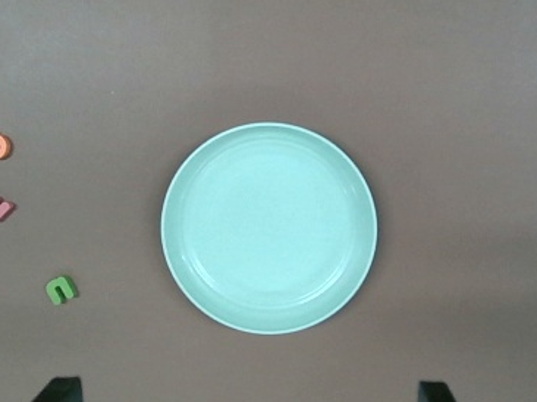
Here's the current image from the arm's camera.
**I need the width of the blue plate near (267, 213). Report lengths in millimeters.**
198

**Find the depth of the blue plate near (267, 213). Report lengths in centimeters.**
54.0

